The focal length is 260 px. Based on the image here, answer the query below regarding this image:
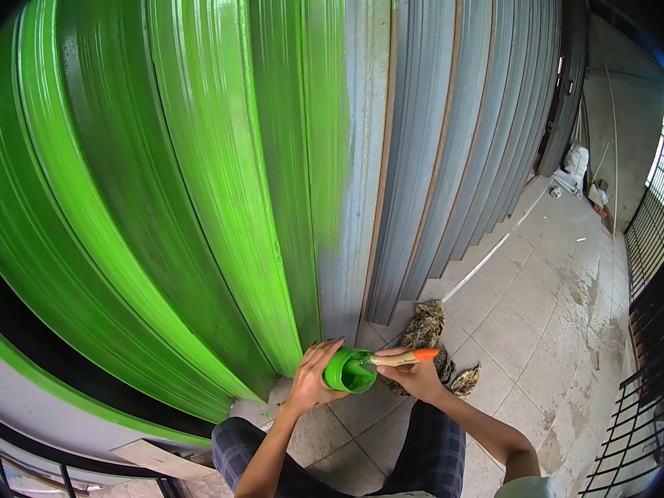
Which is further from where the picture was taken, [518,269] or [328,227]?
[518,269]

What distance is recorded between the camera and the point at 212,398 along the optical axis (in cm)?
52.4

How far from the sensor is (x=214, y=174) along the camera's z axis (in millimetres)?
248

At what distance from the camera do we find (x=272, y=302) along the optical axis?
1.328 feet

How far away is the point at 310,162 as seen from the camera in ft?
1.104

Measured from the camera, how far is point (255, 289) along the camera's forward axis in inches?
15.33

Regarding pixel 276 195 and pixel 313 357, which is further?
pixel 313 357

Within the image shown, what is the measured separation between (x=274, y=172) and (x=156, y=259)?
160 mm

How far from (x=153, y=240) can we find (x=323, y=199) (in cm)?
24.7

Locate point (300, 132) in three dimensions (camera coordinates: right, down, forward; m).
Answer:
(-0.039, -0.146, 0.294)

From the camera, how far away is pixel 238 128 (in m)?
0.205

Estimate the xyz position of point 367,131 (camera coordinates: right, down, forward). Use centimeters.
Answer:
(4.7, -15.6, 31.1)

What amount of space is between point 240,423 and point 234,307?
24.1cm

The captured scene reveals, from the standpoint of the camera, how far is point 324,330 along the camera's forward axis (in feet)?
2.109

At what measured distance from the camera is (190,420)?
539 millimetres

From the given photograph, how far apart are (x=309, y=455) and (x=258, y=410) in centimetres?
21.2

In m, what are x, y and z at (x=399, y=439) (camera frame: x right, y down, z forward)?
(0.212, 0.581, 0.601)

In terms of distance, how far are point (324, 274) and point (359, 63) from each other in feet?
1.245

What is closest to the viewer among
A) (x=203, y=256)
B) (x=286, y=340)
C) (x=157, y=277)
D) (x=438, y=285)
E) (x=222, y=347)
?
(x=157, y=277)

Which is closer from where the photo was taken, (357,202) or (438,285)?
(357,202)

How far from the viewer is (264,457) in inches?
12.11

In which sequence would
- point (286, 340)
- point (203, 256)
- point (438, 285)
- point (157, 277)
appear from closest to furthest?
point (157, 277)
point (203, 256)
point (286, 340)
point (438, 285)

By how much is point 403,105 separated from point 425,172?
0.443 feet
